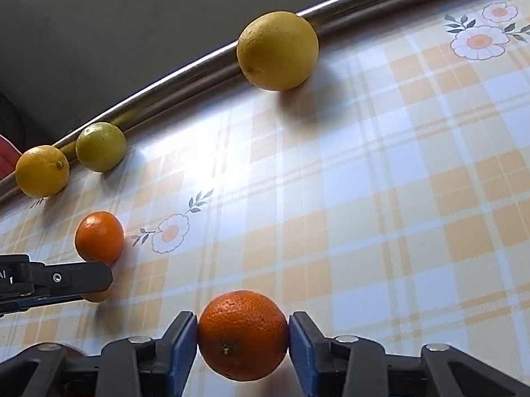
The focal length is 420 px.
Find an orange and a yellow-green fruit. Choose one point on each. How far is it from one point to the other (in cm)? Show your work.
Orange: pixel (244, 333), depth ≈ 13.1 cm
Yellow-green fruit: pixel (278, 46), depth ≈ 25.3 cm
Offset in the image plane ≈ 15.1 cm
Depth offset = 25.3 − 13.1 = 12.2 cm
Total distance = √(offset in the image plane² + depth offset²) = √(15.1² + 12.2²) = 19.4 cm
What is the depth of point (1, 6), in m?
1.202
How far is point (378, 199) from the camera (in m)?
0.199
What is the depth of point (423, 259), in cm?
16.8
